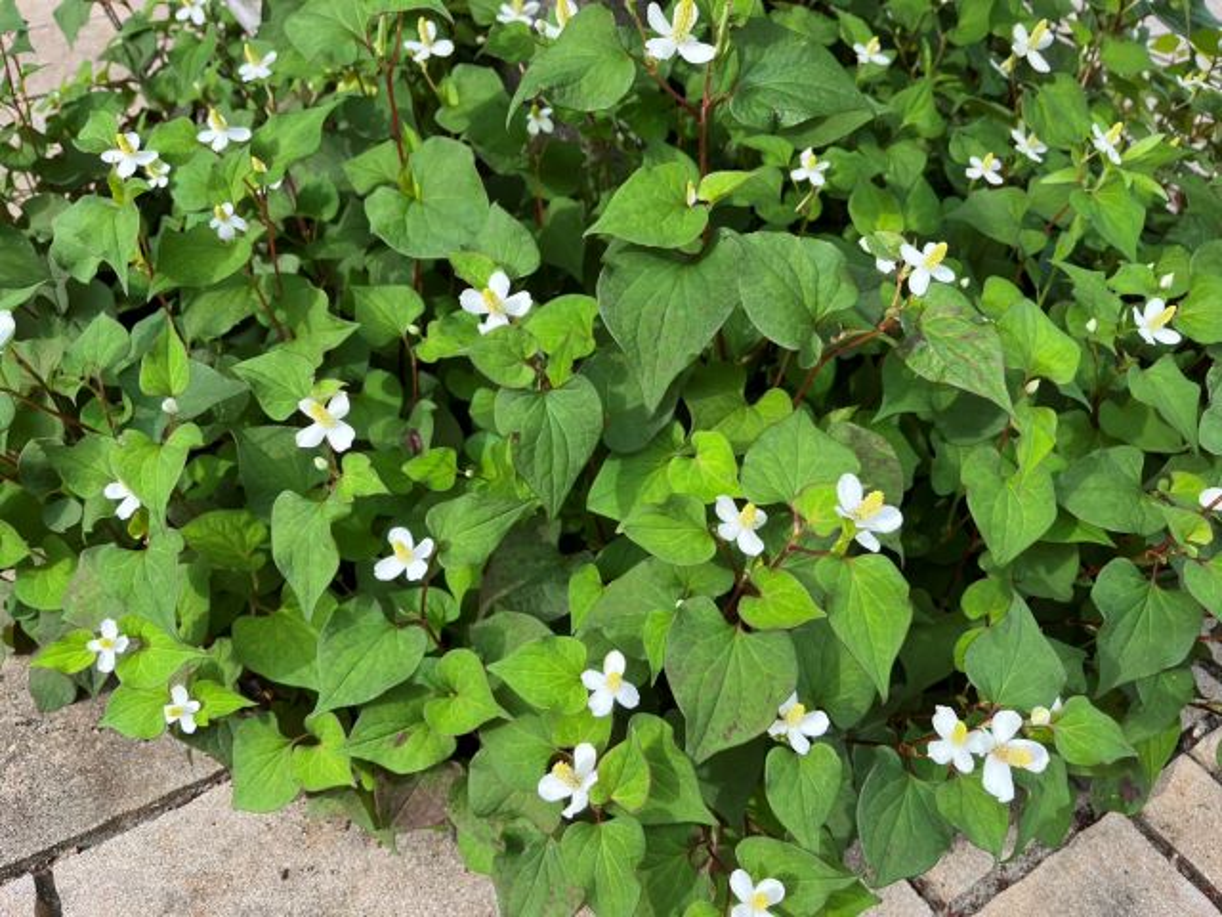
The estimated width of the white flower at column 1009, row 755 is 2.6cm.
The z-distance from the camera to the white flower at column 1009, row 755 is 61.1cm.
